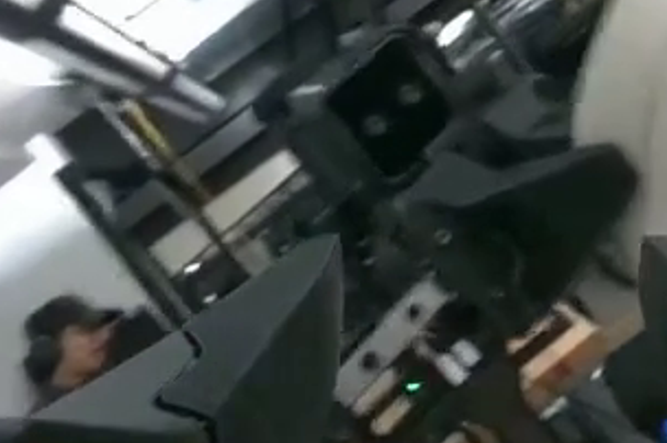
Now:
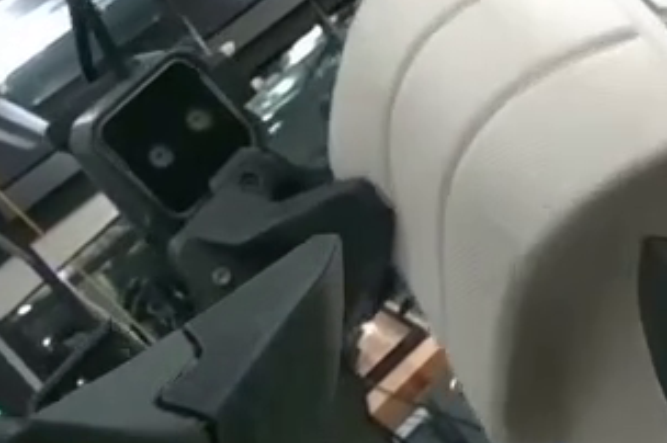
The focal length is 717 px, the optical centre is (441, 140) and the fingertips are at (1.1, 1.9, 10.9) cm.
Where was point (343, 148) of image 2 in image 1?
[597, 115]
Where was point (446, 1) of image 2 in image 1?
out of view
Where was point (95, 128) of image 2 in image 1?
[324, 97]
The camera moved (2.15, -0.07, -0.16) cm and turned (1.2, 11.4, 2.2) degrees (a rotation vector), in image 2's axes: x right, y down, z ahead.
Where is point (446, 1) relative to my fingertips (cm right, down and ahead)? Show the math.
Match in image 1: out of view, so can't triangulate
Depth by eye ≈ 13.4 cm
Right of the camera = (x - centre x) · depth / focal length = (446 - 441) · 13.4 / 717 = 0.1 cm
Down from the camera = (y - centre y) · depth / focal length = (1 - 140) · 13.4 / 717 = -2.6 cm
Offset = (right, down, depth) - fingertips = (0.1, -2.6, 13.4) - (1.1, 1.9, 10.9) = (-1.0, -4.5, 2.5) cm
If I closed now, would that point be between the fingertips? no
